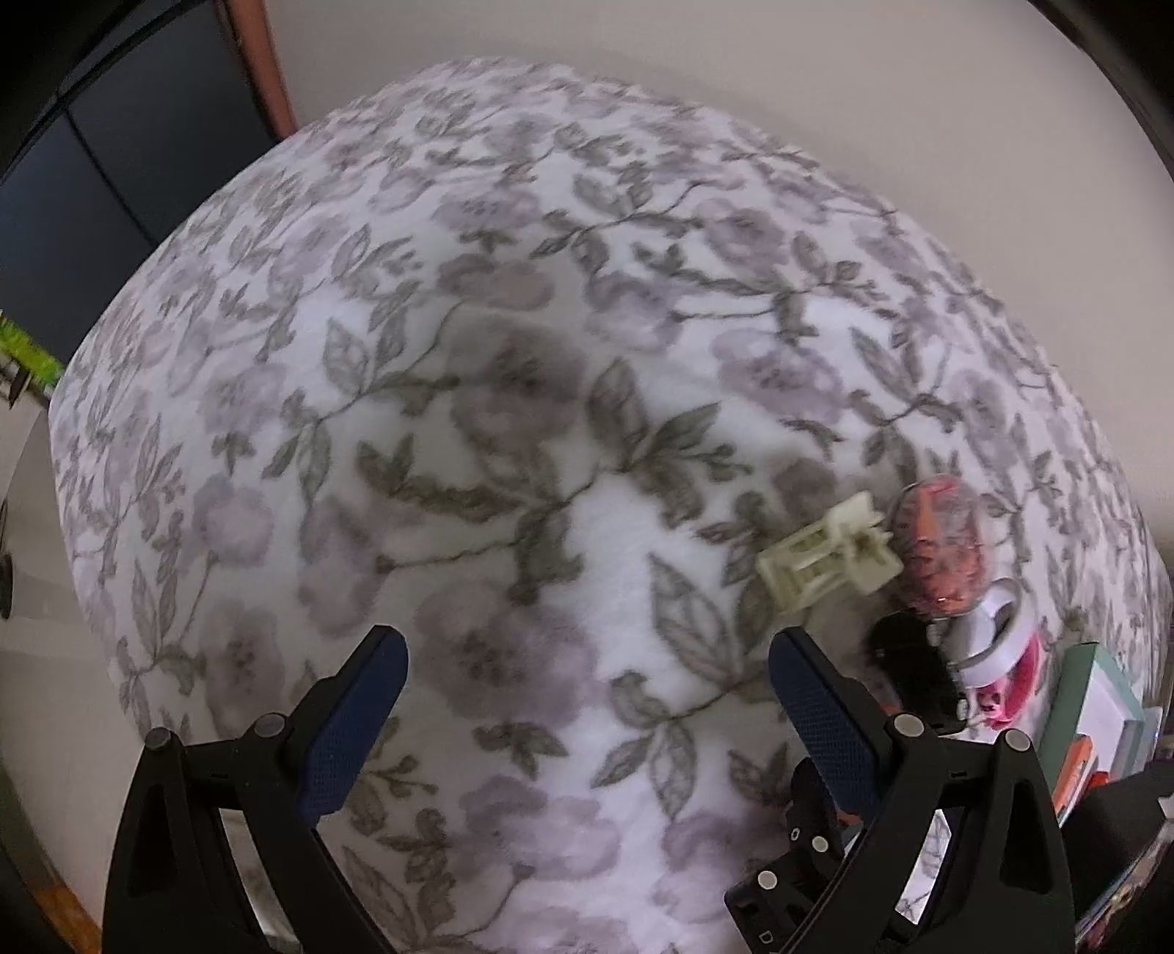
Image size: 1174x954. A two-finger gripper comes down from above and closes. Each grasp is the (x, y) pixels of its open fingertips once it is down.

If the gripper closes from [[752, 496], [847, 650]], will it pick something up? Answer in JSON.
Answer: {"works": true}

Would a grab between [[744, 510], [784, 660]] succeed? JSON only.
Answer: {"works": false, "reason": "slips"}

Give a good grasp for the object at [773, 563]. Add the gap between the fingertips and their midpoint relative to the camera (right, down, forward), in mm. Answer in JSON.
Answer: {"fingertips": [[732, 604], [881, 525]], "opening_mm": 84, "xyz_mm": [95, 24, 168]}

